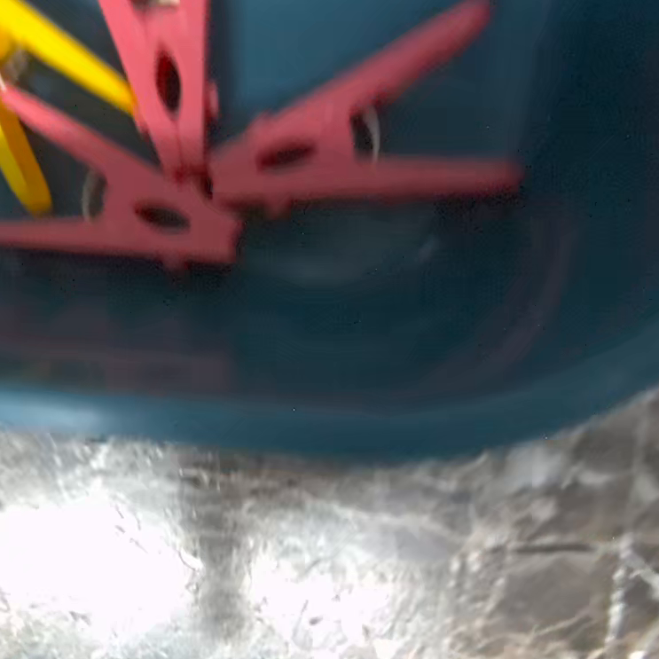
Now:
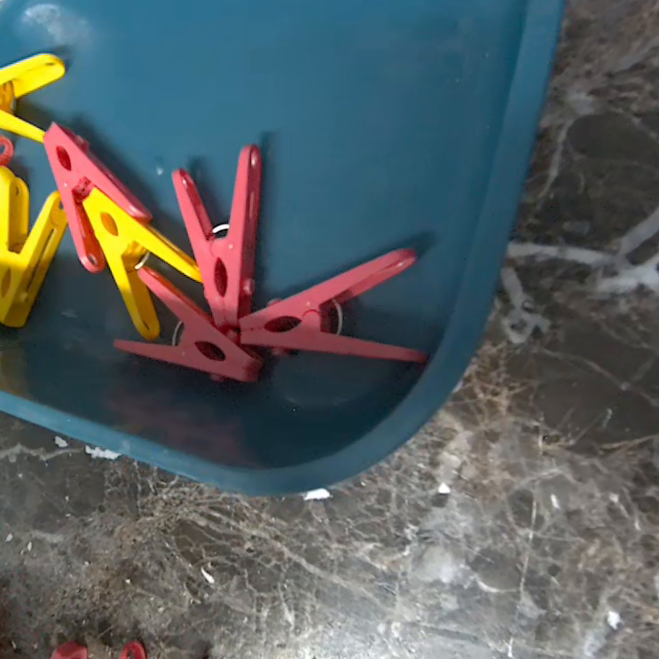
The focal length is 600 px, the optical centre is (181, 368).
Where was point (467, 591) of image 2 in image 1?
[567, 489]
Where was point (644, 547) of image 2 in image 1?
out of view
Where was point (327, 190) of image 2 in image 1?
out of view
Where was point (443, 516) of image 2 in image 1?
hidden
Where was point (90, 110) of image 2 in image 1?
out of view
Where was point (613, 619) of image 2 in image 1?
out of view
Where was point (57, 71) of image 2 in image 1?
out of view
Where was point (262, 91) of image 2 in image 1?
out of view
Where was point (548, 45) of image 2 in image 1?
out of view
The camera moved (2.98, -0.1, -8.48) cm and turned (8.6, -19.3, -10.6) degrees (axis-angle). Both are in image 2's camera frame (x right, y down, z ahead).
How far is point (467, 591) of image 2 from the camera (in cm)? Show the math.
In image 1: (567, 489)
Lens distortion: small, but non-square pixels can throw off triangulation
Depth by eye: about 17.4 cm
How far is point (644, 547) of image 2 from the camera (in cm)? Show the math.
In image 1: out of view, so can't triangulate
Depth by eye: about 15.4 cm
